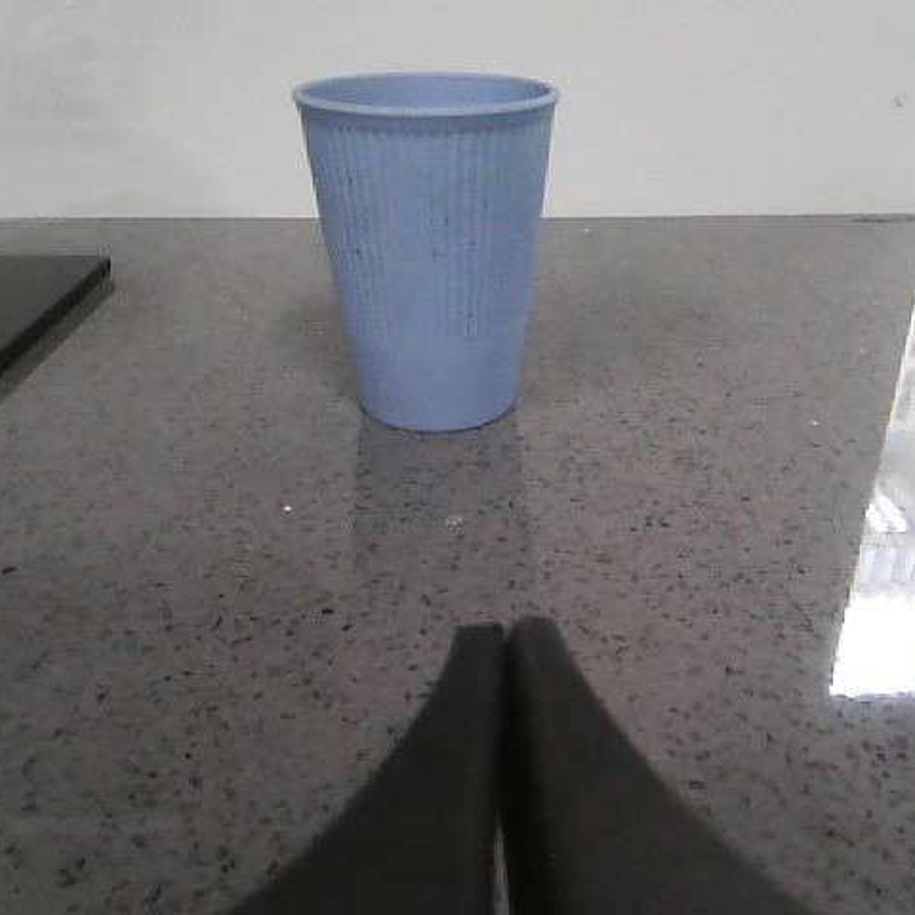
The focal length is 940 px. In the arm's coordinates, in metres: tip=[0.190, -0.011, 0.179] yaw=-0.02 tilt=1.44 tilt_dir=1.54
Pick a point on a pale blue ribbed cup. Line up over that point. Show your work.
Pale blue ribbed cup: pixel (424, 248)
Where the gripper would land: below the image
Offset right in the image ≈ -0.028 m
Offset up in the image ≈ 0.186 m
Image right, in the arm's axes = (cos(yaw), sin(yaw)) = (cos(-0.02), sin(-0.02)) = (1.000, -0.020)
Image up, in the arm's axes = (-sin(yaw), cos(yaw)) = (0.020, 1.000)
Move = offset right × image right + offset up × image up = -0.028 × (1.000, -0.020) + 0.186 × (0.020, 1.000) = (-0.024, 0.187) m
New position = tip + move = (0.190, -0.011) + (-0.024, 0.187) = (0.166, 0.176) m
Length of the move = √((-0.024)² + 0.187²) = 0.189 m
Lined up before moving (within 0.02 m)? 0.189 ≥ 0.02, so no
